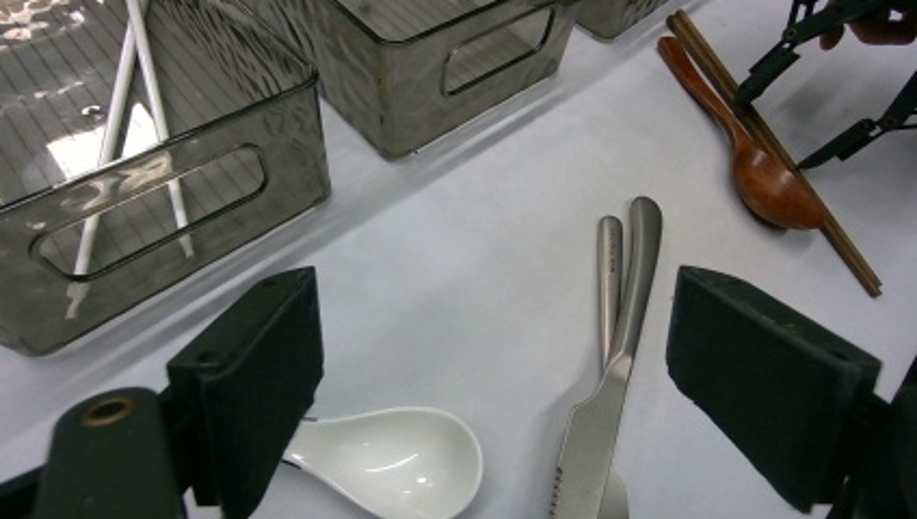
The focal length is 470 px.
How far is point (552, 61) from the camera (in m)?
0.310
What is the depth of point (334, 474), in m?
0.184
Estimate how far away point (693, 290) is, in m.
0.089
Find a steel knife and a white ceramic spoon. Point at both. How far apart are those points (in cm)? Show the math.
Steel knife: pixel (604, 398), depth ≈ 19.9 cm
White ceramic spoon: pixel (401, 459), depth ≈ 19.0 cm
Offset in the image plane ≈ 8.8 cm
Depth offset = 19.9 - 19.0 = 0.9 cm
Distance = √(offset in the image plane² + depth offset²) = √(8.8² + 0.9²) = 8.8 cm
